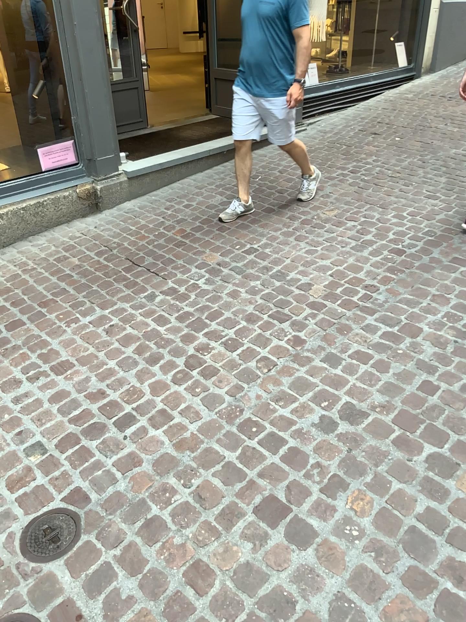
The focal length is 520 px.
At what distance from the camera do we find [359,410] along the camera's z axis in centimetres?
208

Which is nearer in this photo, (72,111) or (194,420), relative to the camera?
(194,420)

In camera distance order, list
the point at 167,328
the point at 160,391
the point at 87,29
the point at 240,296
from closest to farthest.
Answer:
the point at 160,391
the point at 167,328
the point at 240,296
the point at 87,29

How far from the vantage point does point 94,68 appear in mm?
3535

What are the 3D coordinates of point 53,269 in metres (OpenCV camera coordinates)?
(-1.13, -0.22, 3.25)

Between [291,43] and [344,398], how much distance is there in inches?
89.3

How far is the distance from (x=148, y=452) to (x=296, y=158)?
2531mm

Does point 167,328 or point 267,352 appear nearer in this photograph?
point 267,352

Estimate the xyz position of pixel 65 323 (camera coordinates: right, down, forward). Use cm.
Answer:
(-89, 10, 275)

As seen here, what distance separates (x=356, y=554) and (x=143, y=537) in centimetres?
68

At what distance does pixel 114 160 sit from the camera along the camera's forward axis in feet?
13.1

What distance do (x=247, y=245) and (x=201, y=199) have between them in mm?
871

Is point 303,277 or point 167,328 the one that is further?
point 303,277

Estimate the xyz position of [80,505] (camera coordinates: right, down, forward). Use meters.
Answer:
(-0.53, 0.70, 1.80)

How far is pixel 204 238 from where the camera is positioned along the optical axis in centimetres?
348

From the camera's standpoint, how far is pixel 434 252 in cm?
308

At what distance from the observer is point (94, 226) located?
3730mm

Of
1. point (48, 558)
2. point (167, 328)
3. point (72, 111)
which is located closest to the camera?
point (48, 558)

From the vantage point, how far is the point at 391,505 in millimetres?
1701

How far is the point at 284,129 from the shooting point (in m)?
3.48

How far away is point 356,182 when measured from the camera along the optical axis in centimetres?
411

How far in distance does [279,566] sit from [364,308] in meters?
1.46

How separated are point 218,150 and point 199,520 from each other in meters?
3.68
